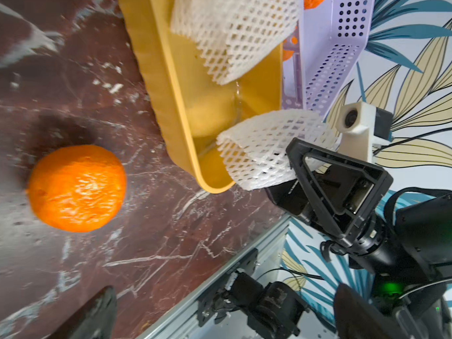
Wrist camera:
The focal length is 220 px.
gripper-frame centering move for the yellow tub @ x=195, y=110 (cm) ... 3.5 left / 2.6 up
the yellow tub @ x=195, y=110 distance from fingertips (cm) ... 21.2
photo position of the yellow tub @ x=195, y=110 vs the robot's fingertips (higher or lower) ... higher
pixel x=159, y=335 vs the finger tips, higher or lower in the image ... lower
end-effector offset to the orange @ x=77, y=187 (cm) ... 10.2 left / 0.8 up / 6.9 forward
